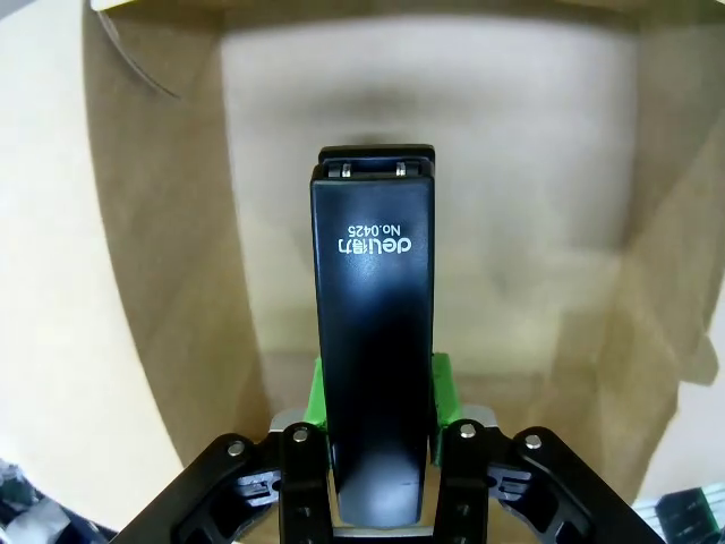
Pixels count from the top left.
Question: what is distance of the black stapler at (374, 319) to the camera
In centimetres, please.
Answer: 9.8 centimetres

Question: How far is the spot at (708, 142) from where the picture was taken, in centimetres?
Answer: 9.5 centimetres

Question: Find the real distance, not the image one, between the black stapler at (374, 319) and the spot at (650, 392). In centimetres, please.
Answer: 12.4 centimetres

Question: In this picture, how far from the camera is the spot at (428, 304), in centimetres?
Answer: 9.8 centimetres

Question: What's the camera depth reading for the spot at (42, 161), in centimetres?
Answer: 9.7 centimetres

